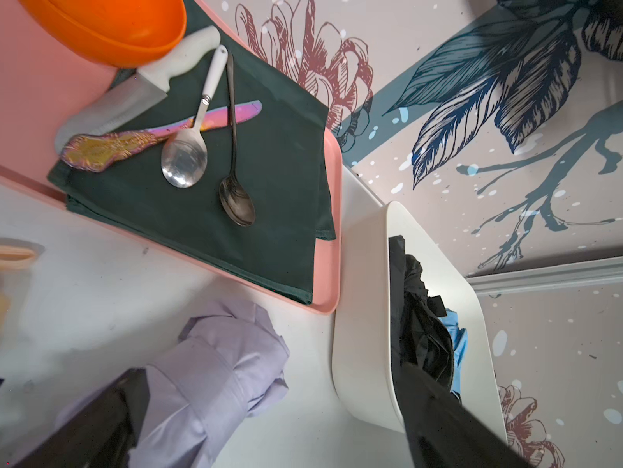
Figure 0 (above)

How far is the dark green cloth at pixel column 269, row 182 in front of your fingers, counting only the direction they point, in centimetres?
Projected onto the approach axis, the distance from the fingertips to the dark green cloth at pixel column 269, row 182 comes to 22.4 cm.
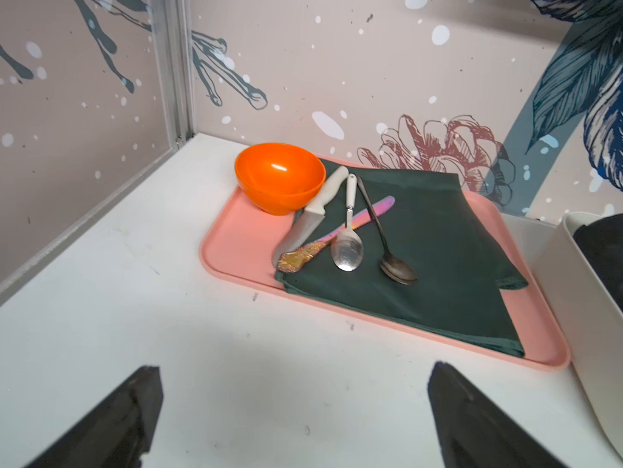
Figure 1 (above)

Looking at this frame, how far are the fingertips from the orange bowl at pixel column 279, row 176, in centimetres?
Distance from the claw tips to the orange bowl at pixel column 279, row 176 is estimated at 30.2 cm.
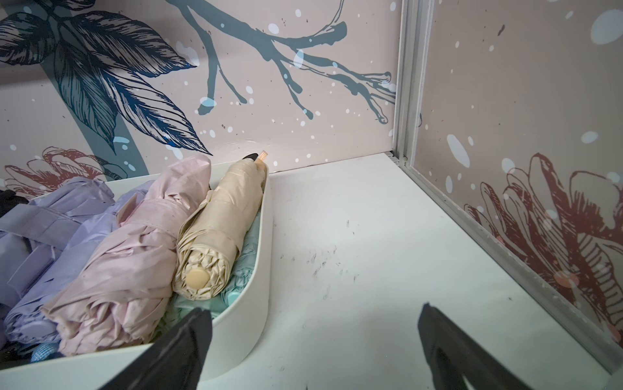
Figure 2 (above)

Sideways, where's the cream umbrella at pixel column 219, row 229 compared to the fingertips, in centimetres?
For the fingers to line up with the cream umbrella at pixel column 219, row 229, the hand should shift 7.6 cm to the left.
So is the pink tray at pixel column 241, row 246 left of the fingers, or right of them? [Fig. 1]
The side of the gripper that the pink tray at pixel column 241, row 246 is on is the left.
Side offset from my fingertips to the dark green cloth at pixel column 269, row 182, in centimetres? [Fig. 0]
Relative to the jaws, the side-to-side position of the dark green cloth at pixel column 269, row 182 is 0.5 cm to the left.
